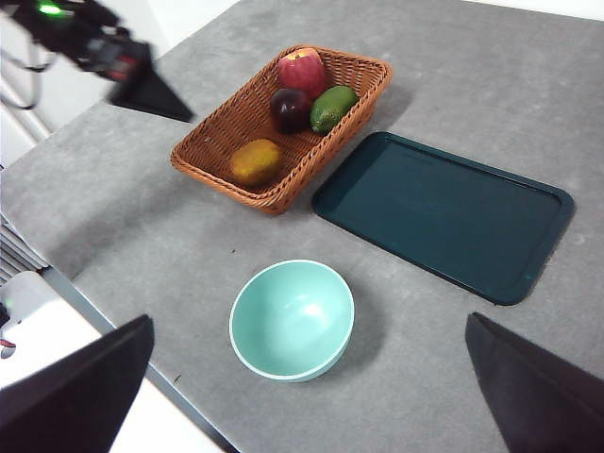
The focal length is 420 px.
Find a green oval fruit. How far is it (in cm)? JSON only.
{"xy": [332, 108], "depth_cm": 56.2}
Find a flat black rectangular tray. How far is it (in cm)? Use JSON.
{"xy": [444, 215], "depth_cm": 49.0}
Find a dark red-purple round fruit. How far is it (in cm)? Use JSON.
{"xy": [291, 108], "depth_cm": 57.5}
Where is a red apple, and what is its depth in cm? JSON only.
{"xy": [302, 69], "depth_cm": 60.3}
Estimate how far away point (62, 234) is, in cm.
59.7
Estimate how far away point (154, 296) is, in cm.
50.4
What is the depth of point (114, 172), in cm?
65.9
